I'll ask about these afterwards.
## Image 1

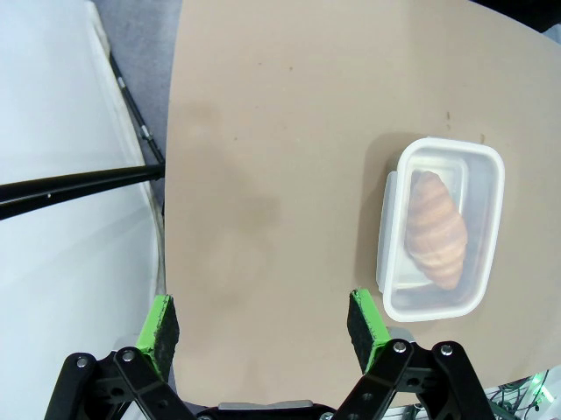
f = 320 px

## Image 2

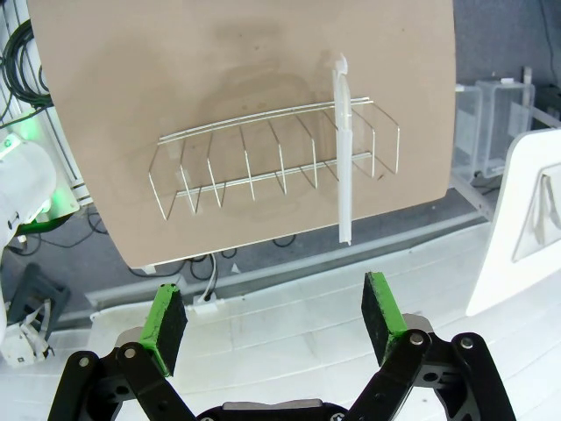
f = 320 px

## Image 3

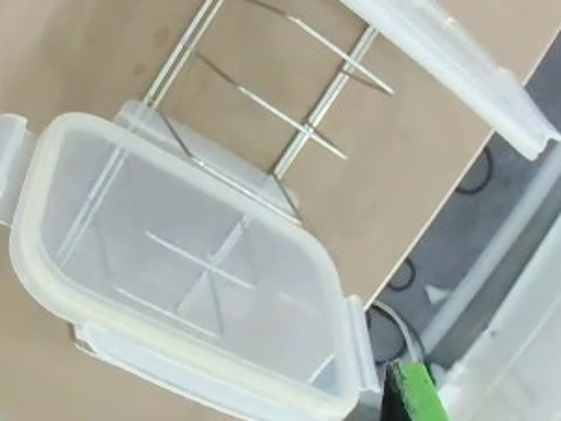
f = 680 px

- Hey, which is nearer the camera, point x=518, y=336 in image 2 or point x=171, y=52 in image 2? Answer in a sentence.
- That would be point x=171, y=52 in image 2.
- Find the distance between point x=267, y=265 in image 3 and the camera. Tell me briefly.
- 15.4 inches or so.
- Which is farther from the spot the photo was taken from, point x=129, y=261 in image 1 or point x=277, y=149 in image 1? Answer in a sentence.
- Point x=129, y=261 in image 1 sits farther back.
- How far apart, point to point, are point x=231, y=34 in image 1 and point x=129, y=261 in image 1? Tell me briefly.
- Just about 33.2 inches.
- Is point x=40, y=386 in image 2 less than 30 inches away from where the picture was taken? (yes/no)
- No
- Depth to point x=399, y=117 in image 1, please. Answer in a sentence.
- The depth is 12.9 inches.
